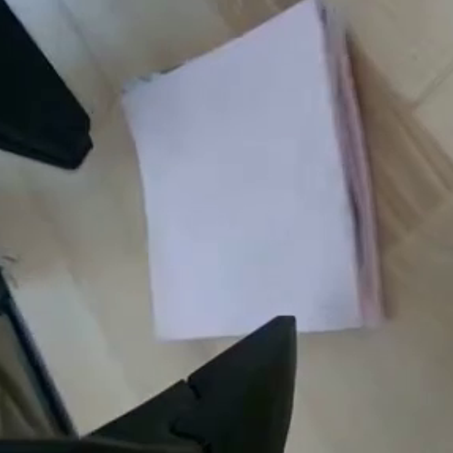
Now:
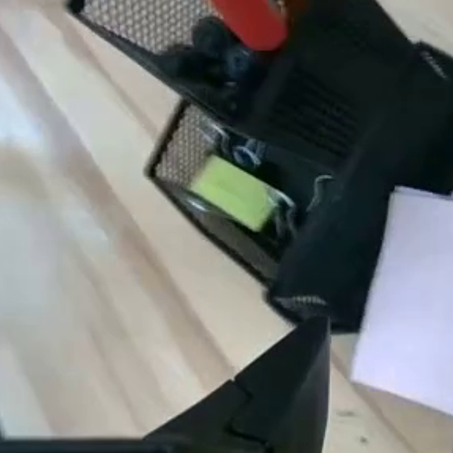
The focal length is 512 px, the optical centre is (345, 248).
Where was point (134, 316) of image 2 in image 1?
out of view
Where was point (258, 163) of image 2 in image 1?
out of view
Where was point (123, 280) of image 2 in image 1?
out of view
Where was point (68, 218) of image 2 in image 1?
out of view
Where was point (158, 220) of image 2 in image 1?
out of view
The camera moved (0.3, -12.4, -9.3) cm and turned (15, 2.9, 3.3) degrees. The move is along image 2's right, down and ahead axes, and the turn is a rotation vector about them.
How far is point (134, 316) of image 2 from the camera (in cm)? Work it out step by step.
Same point in image 1: out of view, so can't triangulate
Estimated depth ~ 28.9 cm
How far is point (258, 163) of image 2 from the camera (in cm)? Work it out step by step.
Same point in image 1: out of view, so can't triangulate
Estimated depth ~ 23.5 cm
